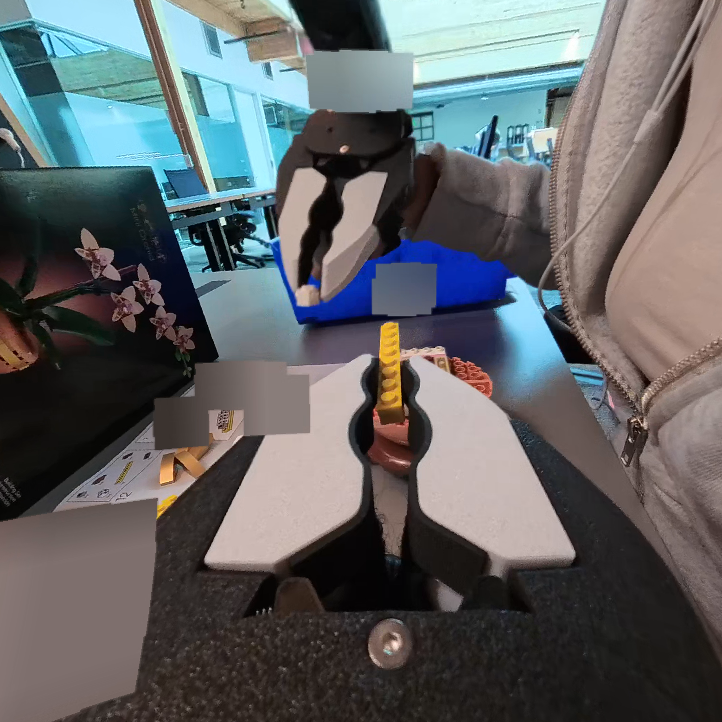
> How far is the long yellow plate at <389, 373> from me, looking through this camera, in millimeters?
129 millimeters
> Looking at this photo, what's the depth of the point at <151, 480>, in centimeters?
26.1 centimeters
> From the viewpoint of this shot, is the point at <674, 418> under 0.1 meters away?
No
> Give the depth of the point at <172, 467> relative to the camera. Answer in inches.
10.2 inches
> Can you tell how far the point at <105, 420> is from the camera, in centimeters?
30.8 centimeters
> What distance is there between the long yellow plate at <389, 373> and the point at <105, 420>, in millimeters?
277 millimeters
